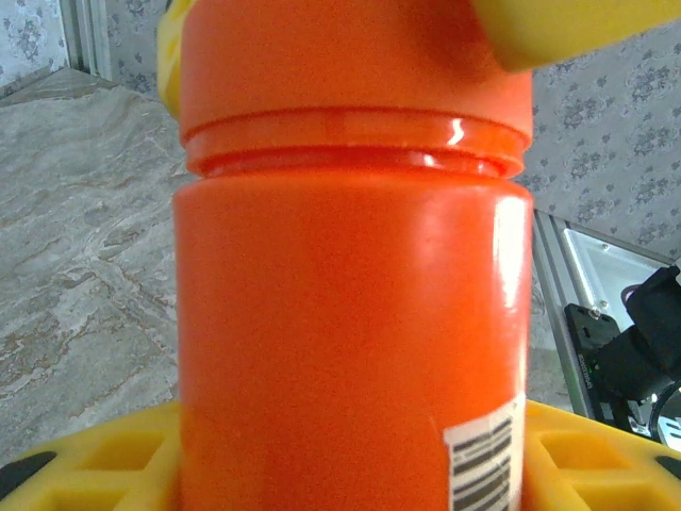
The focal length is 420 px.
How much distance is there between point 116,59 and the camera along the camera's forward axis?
0.636m

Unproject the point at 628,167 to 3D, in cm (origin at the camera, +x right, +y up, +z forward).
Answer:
(42.7, 13.3, 62.3)

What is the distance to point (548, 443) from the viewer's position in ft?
0.222

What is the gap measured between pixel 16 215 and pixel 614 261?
30.76 inches

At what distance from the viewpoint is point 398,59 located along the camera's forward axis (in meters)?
0.047

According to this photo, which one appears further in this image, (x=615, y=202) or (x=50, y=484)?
(x=615, y=202)

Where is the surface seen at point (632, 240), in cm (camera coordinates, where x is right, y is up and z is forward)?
(48.8, 2.7, 70.3)

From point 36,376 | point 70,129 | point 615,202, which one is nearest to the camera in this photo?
point 36,376

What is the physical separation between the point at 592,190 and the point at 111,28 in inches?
30.39

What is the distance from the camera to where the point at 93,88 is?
0.559 meters

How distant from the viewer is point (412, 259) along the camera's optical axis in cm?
4.8

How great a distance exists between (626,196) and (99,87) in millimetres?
797

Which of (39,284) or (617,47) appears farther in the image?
(617,47)

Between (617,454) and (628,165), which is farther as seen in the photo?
(628,165)

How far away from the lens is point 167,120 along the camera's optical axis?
1.836 feet

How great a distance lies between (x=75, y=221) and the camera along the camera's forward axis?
1.301 feet

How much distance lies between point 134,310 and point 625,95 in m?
0.651

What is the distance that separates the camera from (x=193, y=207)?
0.178 feet

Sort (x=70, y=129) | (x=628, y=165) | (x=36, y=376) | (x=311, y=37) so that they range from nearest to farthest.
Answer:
(x=311, y=37), (x=36, y=376), (x=70, y=129), (x=628, y=165)

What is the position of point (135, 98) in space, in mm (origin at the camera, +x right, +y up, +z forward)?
(-291, 218, 573)

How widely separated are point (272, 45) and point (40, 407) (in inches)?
13.08

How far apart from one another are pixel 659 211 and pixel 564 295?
0.264 meters

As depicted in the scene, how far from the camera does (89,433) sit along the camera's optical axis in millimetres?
68
